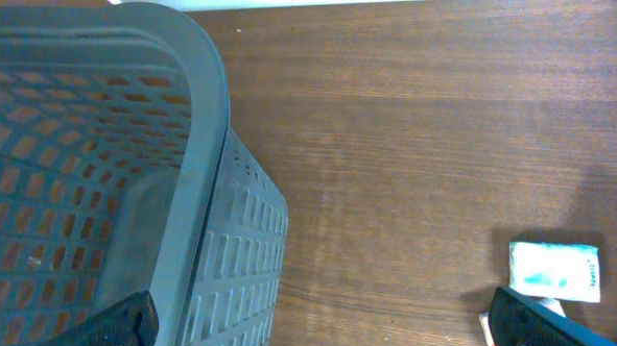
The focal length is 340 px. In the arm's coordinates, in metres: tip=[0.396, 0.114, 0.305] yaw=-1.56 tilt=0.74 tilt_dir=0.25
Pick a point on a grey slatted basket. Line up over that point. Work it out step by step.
Grey slatted basket: at (138, 202)
Where the gripper would land: (381, 285)
Error right in the image: about -0.318 m
Error up in the image: about 0.103 m
Image right, in the arm's axes = (cos(yaw), sin(yaw)) = (cos(-1.56), sin(-1.56)) = (0.011, -1.000)
Image up, in the arm's axes = (-sin(yaw), cos(yaw)) = (1.000, 0.011)
Move = error right * image right + error up * image up = -0.318 * (0.011, -1.000) + 0.103 * (1.000, 0.011) = (0.100, 0.319) m
Goal = tip + move = (0.396, 0.114) + (0.100, 0.319) = (0.496, 0.433) m
Distance to move = sqrt(0.100^2 + 0.319^2) = 0.334 m
Already lined up (within 0.02 m)? 0.334 >= 0.02, so no
